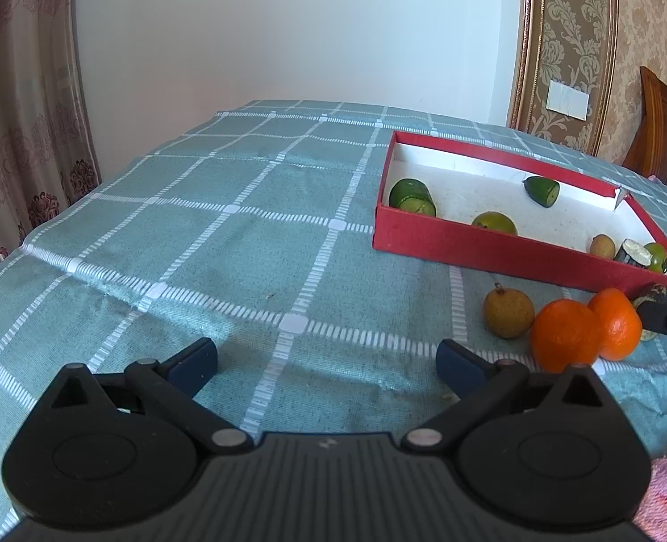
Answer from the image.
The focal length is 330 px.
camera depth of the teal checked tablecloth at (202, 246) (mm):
217
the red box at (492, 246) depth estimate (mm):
192
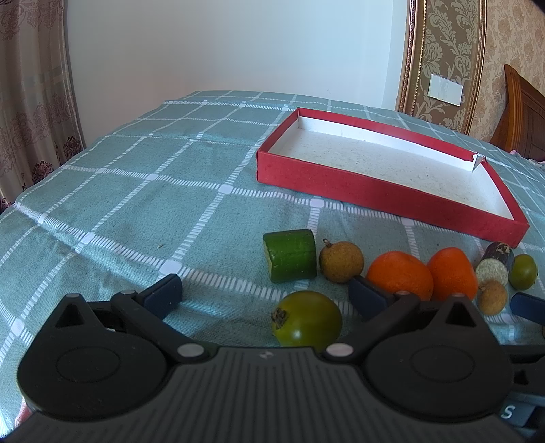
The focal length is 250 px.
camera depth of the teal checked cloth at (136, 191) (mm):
234
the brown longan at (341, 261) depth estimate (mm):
145
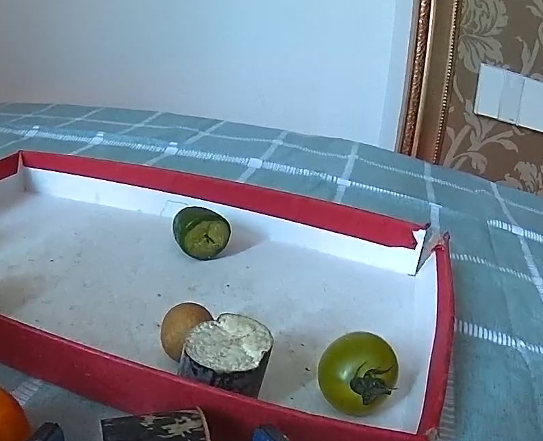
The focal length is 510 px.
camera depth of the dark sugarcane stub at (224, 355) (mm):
184
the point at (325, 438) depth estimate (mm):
158
